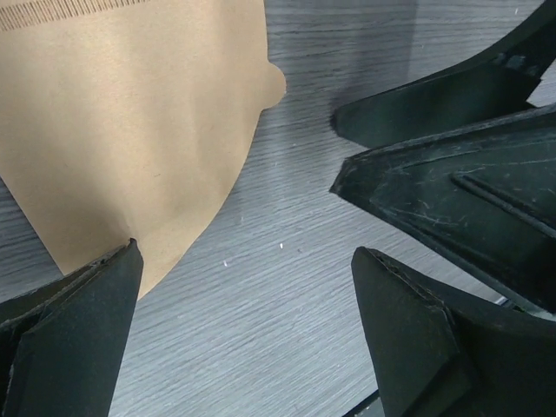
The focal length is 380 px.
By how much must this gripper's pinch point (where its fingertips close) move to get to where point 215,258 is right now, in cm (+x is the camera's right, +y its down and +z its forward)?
(-1.8, 0.5, 2.8)

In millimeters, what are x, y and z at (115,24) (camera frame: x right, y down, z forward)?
(-55, -62, 122)

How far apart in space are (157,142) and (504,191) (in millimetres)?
120

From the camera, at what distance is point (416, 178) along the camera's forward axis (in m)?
0.120

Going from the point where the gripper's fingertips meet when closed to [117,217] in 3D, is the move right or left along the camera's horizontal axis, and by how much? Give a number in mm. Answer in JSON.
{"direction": "left", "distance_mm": 50}

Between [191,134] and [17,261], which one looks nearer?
[17,261]

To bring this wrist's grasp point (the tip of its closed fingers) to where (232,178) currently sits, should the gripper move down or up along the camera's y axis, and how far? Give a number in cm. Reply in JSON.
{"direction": "up", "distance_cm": 3.2}

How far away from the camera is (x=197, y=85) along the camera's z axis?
5.75 inches

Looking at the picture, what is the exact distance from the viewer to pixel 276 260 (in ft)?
0.666

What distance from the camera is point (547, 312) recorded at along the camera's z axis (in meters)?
0.121

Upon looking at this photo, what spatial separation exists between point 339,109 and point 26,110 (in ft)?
0.452

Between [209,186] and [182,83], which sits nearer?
[182,83]

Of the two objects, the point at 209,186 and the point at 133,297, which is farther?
the point at 209,186

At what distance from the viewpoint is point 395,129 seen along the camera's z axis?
193 millimetres

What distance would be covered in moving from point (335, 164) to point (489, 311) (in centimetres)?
13.4

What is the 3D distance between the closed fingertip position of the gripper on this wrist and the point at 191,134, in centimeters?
5.4

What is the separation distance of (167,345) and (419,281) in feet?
0.401

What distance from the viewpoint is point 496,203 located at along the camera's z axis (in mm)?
119

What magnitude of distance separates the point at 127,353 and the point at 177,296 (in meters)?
0.032

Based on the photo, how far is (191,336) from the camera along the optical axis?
18.2cm

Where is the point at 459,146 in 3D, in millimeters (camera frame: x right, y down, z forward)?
(53, -18, 114)

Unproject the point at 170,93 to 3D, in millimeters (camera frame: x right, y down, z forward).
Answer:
(-41, -44, 140)

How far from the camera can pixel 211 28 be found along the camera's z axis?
0.143 meters

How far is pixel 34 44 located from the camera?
110mm

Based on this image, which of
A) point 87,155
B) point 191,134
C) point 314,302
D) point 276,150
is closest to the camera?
point 87,155

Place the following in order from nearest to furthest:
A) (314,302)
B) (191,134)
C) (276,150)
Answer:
(191,134) < (276,150) < (314,302)

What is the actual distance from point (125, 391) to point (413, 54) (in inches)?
9.31
